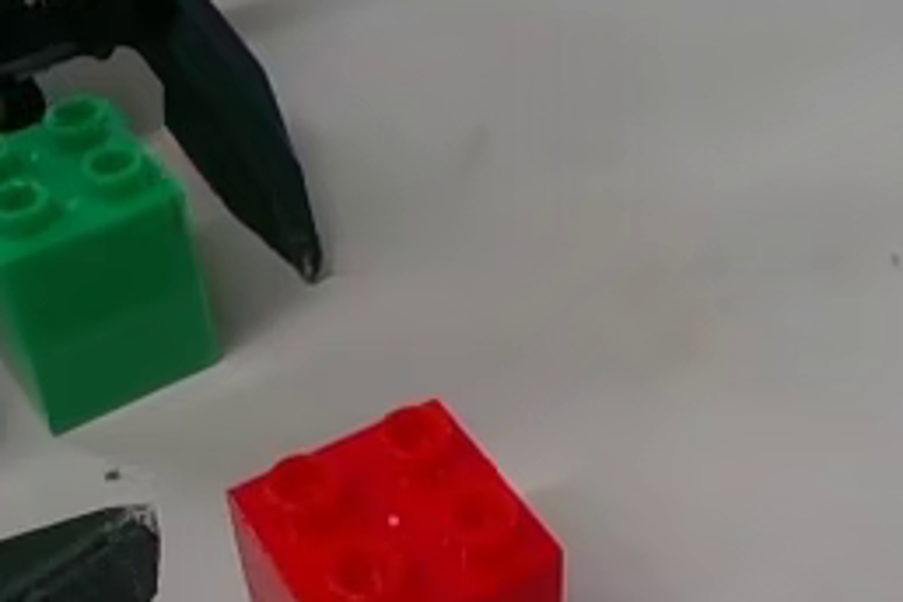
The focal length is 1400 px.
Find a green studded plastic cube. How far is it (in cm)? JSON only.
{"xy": [71, 243], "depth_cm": 20.5}
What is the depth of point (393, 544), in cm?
16.4
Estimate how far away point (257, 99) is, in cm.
24.9
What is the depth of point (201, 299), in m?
0.23
